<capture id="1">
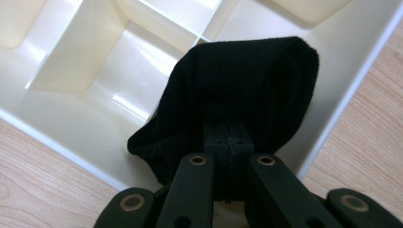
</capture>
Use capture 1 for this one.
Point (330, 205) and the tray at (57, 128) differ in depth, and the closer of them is point (330, 205).
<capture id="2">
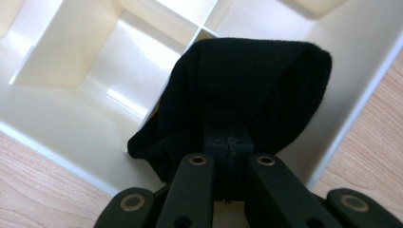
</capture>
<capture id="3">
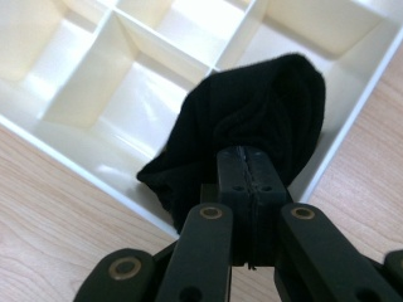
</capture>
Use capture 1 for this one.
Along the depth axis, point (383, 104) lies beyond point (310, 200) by 3.7 in.
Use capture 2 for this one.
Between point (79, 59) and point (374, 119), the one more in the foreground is point (79, 59).
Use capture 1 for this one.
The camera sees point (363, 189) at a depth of 5.7 in.
